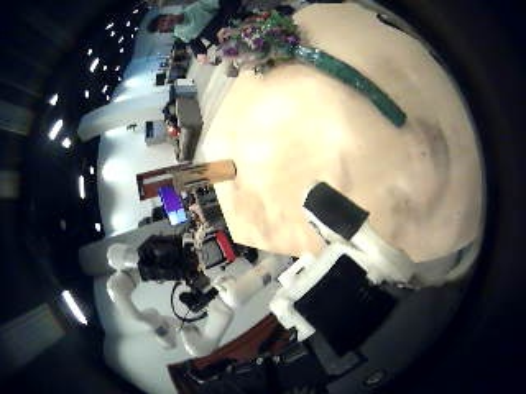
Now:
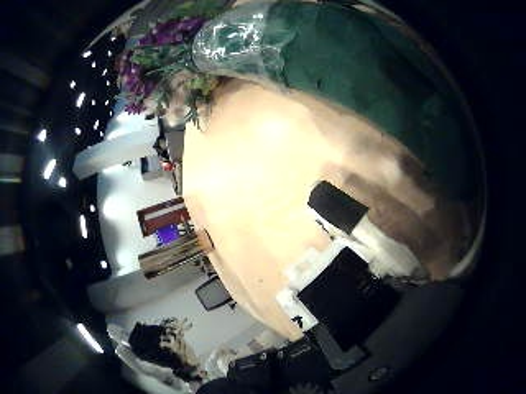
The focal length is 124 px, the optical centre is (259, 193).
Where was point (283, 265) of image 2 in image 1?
[306, 144]
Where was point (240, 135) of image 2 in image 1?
[292, 84]
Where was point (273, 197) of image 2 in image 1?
[306, 107]
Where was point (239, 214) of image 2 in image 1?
[280, 124]
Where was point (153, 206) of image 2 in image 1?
[153, 171]
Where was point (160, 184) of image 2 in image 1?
[162, 150]
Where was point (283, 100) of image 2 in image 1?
[315, 74]
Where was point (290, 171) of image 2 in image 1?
[314, 96]
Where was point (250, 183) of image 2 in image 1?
[294, 104]
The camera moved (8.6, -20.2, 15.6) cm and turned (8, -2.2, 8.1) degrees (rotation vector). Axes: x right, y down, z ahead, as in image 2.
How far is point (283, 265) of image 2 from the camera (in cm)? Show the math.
Same point in image 1: (306, 144)
Lens distortion: too large to triangulate
Depth by eye ≈ 15.6 cm
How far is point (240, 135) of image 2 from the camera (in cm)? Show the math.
Same point in image 1: (292, 84)
Lens distortion: too large to triangulate
Depth by eye ≈ 15.1 cm
